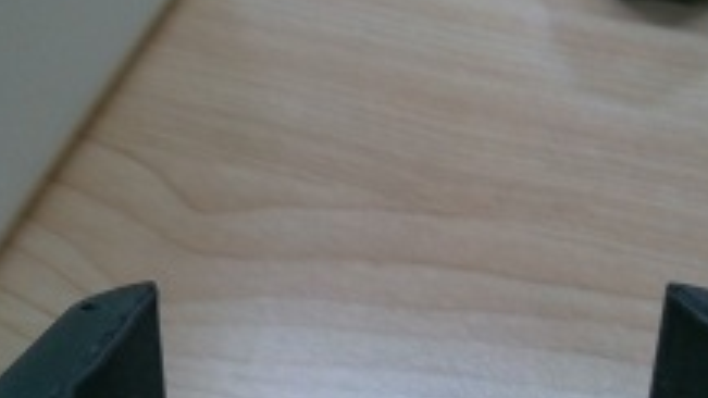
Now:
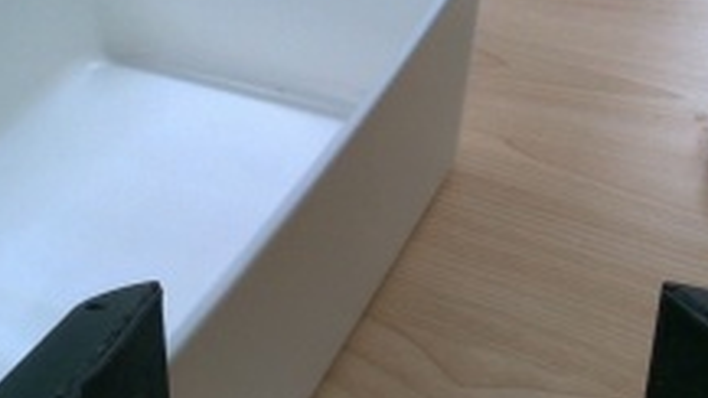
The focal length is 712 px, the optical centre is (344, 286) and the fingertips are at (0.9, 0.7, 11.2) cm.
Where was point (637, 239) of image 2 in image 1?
[436, 17]
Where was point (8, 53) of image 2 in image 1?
out of view
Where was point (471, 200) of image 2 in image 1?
out of view
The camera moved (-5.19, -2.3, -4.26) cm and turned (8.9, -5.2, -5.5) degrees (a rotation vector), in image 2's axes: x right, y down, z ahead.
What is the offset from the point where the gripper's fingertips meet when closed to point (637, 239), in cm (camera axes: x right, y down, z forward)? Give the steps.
Same point in image 1: (436, 17)
Lens distortion: small
Without the rotation = (436, 17) rotated by (-8.9, 5.2, 5.5) degrees = (517, 146)
Shift in x = 517 - 637 = -120 px
Pixels from centre = 517 - 344 = 173 px
Depth = (focal length * move right - pixels from centre * move ahead) / shift = (712 * (-5.19) - 173 * (-4.26)) / (-120) = (-3695.28 - (-736.98)) / (-120) = -2958.3 / (-120) = 24.7 cm
Right of the camera = (x - centre x) * depth / focal length = (637 - 344) * 24.7 / 712 = 10.2 cm
Down from the camera = (y - centre y) * depth / focal length = (239 - 286) * 24.7 / 712 = -1.6 cm
From the fingertips = (right, down, depth) - fingertips = (10.2, -1.6, 24.7) - (0.9, 0.7, 11.2) = (9.3, -2.3, 13.5) cm
If I closed now, would that point be between the fingertips? no
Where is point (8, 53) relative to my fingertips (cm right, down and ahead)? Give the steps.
Same point in image 1: out of view, so can't triangulate
Estimated depth: about 29.1 cm
Right of the camera: about -13.9 cm
Down from the camera: about -9.6 cm
From the fingertips = (right, down, depth) - fingertips = (-13.9, -9.6, 29.1) - (0.9, 0.7, 11.2) = (-14.8, -10.3, 17.9) cm
If I closed now, would that point be between the fingertips? no
